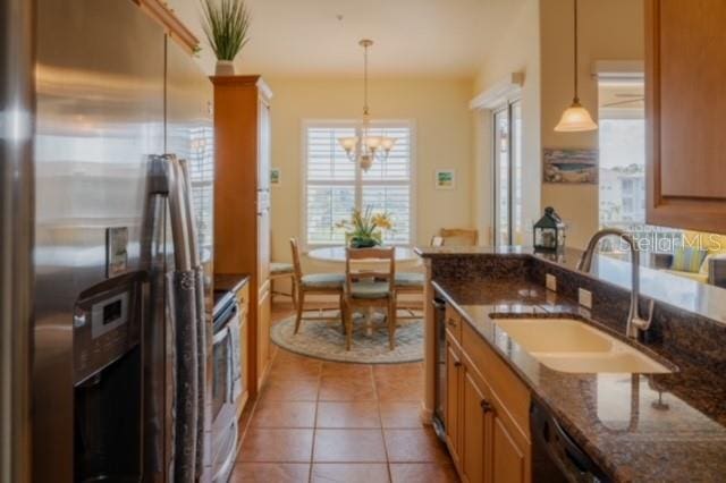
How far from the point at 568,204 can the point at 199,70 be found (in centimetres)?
358

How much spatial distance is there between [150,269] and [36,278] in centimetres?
36

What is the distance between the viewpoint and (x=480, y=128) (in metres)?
6.28

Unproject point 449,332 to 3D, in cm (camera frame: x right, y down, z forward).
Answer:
(43, 45, 254)

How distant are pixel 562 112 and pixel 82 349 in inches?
166

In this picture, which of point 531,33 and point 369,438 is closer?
point 369,438

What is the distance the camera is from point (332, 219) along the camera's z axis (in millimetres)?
6742

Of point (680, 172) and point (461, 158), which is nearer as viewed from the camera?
point (680, 172)

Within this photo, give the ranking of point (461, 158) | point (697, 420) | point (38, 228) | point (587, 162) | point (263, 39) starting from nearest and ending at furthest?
point (38, 228) → point (697, 420) → point (587, 162) → point (263, 39) → point (461, 158)

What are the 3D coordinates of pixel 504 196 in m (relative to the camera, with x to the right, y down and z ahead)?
(1.59, -0.50, 5.76)

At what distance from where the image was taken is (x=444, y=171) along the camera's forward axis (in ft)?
21.9

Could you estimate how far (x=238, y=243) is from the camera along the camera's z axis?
3.33 metres

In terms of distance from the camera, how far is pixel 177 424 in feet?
3.77

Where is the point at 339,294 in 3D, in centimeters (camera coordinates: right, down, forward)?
(-23, 52, 505)

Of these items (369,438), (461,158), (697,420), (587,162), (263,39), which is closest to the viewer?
(697,420)

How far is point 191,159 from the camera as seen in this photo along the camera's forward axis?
1410 mm

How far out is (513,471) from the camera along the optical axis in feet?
4.96

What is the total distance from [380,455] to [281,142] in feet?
15.3

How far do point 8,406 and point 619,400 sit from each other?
1.22 metres

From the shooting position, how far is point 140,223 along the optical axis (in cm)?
105

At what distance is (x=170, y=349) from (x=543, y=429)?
91 centimetres

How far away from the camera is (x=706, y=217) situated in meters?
1.05

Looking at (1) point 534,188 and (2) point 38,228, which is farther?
(1) point 534,188
